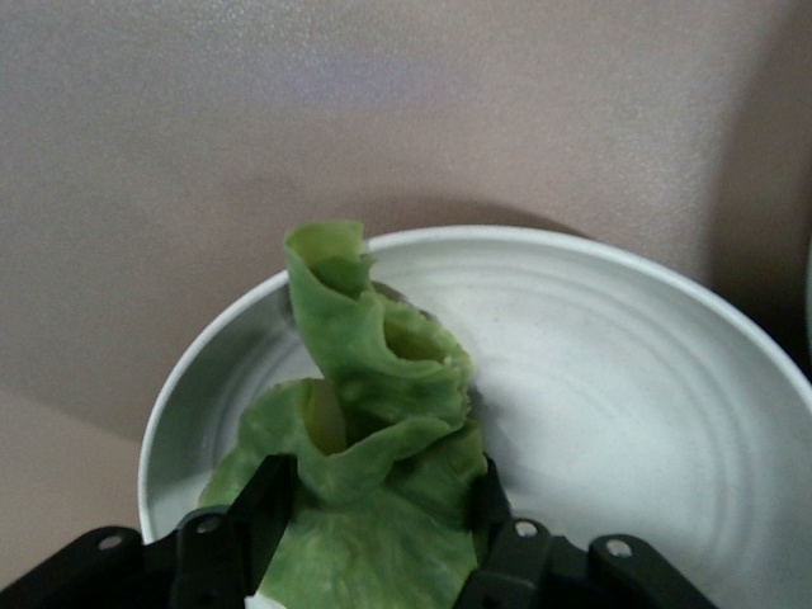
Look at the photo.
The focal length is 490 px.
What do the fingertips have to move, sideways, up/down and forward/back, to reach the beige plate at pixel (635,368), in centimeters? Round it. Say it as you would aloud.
Right seven centimetres; up five centimetres; back three centimetres.
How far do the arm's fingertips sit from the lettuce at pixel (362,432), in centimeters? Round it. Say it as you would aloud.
Five centimetres.
